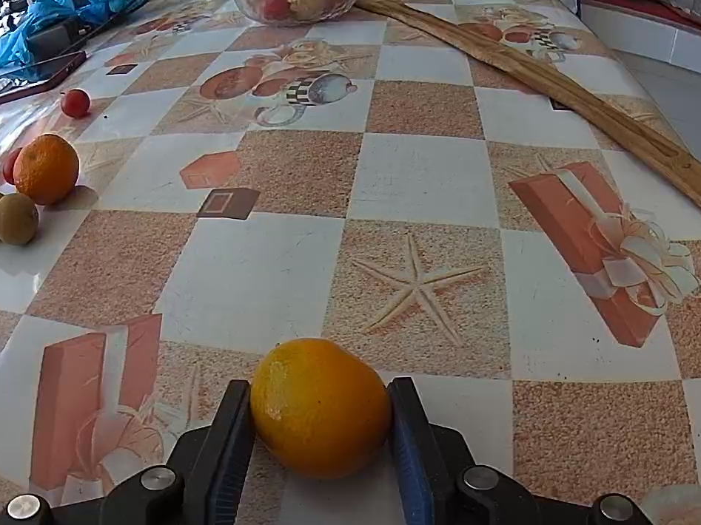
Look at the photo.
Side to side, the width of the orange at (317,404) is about 3.6cm.
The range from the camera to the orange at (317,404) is 10.0cm.
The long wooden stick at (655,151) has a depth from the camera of 17.5cm.
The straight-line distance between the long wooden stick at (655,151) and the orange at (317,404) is 20.3cm.
